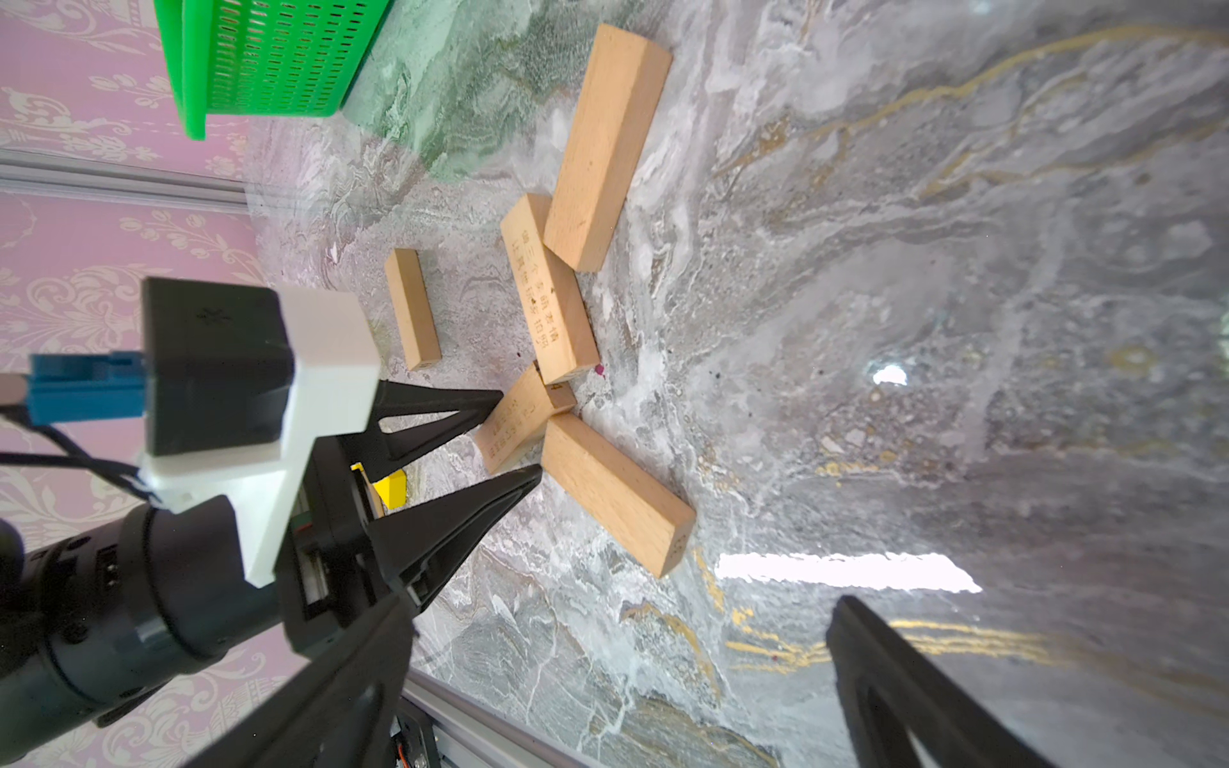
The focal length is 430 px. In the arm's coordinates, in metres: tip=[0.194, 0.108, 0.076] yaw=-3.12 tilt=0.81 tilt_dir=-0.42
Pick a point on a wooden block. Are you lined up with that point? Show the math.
Wooden block: pixel (629, 65)
Spot straight below the gripper: (759, 515)
Offset right in the picture: about -0.043 m
Offset up in the picture: about 0.137 m
Picture right, in the arm's axes = (cos(yaw), sin(yaw)) = (cos(-3.12), sin(-3.12)) = (-1.000, -0.022)
Picture up, in the arm's axes = (-sin(yaw), cos(yaw)) = (0.022, -1.000)
Move = offset right * picture right + offset up * picture up = -0.043 * (-1.000, -0.022) + 0.137 * (0.022, -1.000) = (0.046, -0.136) m
New position = tip + move = (0.194, 0.108) + (0.046, -0.136) = (0.240, -0.028) m
Length of the move = sqrt(0.046^2 + (-0.136)^2) = 0.144 m
Lined up (within 0.02 m)? 0.144 >= 0.02, so no
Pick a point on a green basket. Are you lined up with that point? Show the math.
Green basket: pixel (258, 57)
Spot straight below the gripper: (759, 515)
Offset right in the picture: about -0.304 m
Offset up in the picture: about 0.208 m
Picture right, in the arm's axes = (cos(yaw), sin(yaw)) = (cos(-3.12), sin(-3.12)) = (-1.000, -0.022)
Picture up, in the arm's axes = (-sin(yaw), cos(yaw)) = (0.022, -1.000)
Move = offset right * picture right + offset up * picture up = -0.304 * (-1.000, -0.022) + 0.208 * (0.022, -1.000) = (0.309, -0.201) m
New position = tip + move = (0.194, 0.108) + (0.309, -0.201) = (0.503, -0.093) m
Length of the move = sqrt(0.309^2 + (-0.201)^2) = 0.369 m
Lined up (within 0.02 m)? 0.369 >= 0.02, so no
